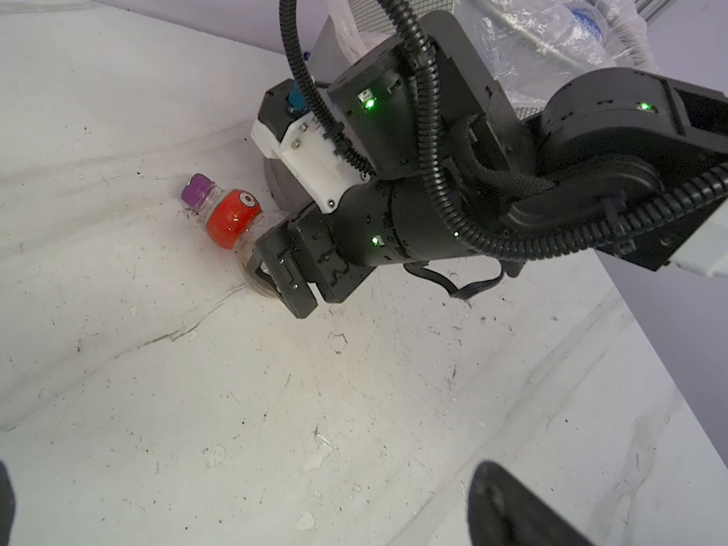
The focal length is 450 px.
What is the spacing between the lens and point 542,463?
21.84 inches

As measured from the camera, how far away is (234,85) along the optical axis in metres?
0.57

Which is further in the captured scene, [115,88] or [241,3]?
[241,3]

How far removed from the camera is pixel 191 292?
1.302 feet

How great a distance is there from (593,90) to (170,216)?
0.35 metres

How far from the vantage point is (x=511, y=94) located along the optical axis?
32.7cm

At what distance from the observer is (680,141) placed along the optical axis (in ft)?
0.69

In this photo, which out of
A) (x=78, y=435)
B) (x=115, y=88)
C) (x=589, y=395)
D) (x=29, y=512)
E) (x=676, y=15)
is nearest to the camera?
(x=29, y=512)

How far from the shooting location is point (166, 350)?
0.36m

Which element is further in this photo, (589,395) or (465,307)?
(589,395)

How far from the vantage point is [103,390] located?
0.32m

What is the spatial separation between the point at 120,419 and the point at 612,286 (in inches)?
30.26

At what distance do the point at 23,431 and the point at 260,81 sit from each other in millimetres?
498

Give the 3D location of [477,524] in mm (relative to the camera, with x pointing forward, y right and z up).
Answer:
(107, 21, -48)

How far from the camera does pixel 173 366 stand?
357 millimetres

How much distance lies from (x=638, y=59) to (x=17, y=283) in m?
0.54

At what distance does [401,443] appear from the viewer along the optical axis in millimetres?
460

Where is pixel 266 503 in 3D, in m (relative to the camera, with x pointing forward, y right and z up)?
(0.358, -0.079, -0.166)

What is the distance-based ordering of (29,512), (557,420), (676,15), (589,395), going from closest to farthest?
(29,512) → (557,420) → (589,395) → (676,15)

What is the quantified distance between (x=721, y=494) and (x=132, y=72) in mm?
868

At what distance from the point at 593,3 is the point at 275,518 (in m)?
0.52

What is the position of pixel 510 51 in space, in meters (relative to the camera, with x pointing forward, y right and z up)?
(0.305, 0.086, 0.130)

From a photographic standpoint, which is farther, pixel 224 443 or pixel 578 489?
pixel 578 489
